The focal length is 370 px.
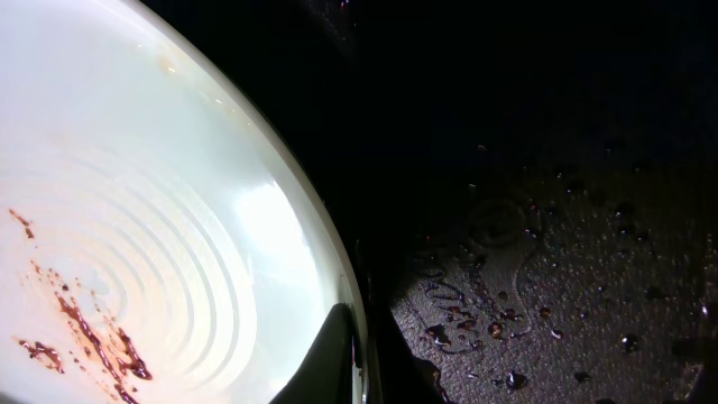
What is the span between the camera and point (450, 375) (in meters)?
0.109

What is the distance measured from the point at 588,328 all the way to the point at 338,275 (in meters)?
0.067

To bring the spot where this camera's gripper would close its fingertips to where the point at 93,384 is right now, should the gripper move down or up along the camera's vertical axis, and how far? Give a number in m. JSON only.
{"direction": "down", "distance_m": 0.035}

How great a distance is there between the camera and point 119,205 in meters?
0.100

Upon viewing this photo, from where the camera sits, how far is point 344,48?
0.074 metres

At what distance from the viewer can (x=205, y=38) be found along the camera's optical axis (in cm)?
7.4

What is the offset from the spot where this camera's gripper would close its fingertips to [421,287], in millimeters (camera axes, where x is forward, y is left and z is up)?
(2, -18, 12)

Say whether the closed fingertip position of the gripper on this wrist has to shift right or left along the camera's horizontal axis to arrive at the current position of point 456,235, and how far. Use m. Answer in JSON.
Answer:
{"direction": "right", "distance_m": 0.025}

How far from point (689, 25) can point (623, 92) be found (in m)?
0.014

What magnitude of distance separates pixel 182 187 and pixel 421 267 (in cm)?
6.6

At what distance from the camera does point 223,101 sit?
0.082 m

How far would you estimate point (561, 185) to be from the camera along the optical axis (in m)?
0.079

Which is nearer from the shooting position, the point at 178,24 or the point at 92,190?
the point at 178,24

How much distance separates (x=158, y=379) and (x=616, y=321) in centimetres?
14.7

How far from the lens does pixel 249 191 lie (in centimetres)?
9.2

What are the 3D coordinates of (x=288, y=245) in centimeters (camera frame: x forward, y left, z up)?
(9.8, 1.8, -1.2)

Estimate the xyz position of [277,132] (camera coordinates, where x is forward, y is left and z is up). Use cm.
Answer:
(8.4, 1.8, 1.6)

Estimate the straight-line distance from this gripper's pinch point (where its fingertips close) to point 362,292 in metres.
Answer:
0.011

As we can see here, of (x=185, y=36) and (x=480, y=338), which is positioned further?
(x=480, y=338)

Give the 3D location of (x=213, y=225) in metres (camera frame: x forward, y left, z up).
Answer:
(0.099, 0.039, -0.007)

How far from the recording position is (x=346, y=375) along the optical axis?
6.6 cm

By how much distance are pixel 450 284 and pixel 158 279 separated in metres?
0.087

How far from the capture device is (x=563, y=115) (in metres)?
0.073

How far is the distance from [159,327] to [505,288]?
108mm
